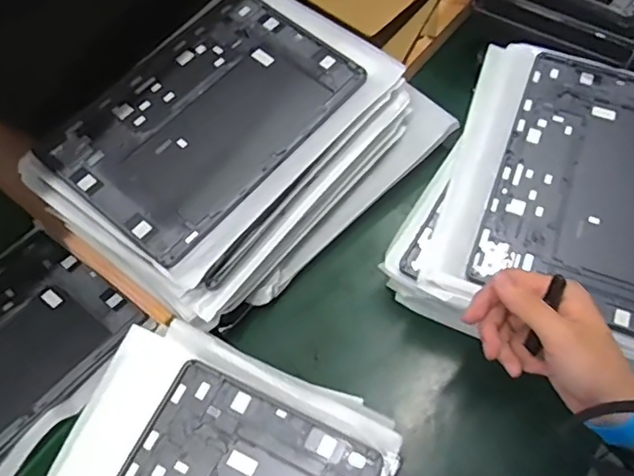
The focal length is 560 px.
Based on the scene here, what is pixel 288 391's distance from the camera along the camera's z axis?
423mm

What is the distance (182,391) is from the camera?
1.421 ft

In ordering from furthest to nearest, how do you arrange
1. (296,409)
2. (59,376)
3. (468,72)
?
1. (468,72)
2. (59,376)
3. (296,409)

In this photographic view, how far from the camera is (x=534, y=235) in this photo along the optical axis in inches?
17.75

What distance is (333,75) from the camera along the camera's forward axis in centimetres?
52.8

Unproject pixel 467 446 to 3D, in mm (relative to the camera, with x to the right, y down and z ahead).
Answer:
(127, 176, 459)

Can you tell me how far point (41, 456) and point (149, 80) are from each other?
345mm

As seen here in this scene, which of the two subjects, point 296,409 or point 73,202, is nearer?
point 296,409

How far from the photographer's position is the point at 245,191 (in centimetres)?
47.5

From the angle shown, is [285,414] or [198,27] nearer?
[285,414]

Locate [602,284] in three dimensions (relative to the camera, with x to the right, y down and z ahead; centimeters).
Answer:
(22.7, 3.7, 42.7)

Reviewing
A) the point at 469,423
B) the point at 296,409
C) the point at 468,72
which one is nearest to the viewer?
the point at 296,409

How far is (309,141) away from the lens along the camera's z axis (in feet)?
1.631

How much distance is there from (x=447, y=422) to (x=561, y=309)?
0.544 ft

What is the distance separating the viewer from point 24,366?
0.533 m

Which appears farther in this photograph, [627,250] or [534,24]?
[534,24]

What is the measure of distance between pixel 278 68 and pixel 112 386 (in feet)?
1.029

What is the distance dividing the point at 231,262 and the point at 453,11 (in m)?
0.420

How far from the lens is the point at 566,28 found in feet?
1.708

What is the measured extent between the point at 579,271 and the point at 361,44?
0.289 meters

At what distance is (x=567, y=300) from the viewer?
1.176 feet

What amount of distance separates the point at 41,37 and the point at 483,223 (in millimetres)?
558

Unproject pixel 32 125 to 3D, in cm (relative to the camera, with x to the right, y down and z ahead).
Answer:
(-31.7, -12.6, 65.3)
